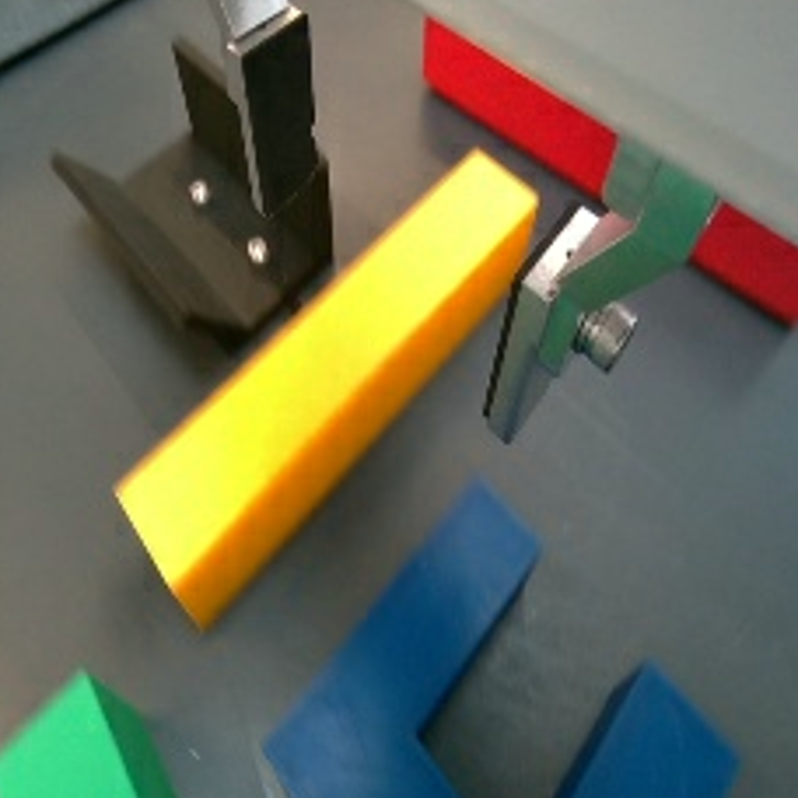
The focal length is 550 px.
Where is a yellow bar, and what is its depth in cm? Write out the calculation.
Position in the image: (215, 502)
Opposite edges: (156, 563), (529, 189)
Apparent size = √((529 − 156)² + (563 − 189)²) = 528 px
True size ≈ 19.7 cm
Distance from the camera = focal length × true size ÷ apparent size = 550 × 19.7 ÷ 528 = 20.5 cm
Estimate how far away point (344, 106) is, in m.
0.346
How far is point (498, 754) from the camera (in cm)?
18.7
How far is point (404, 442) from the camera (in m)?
0.241
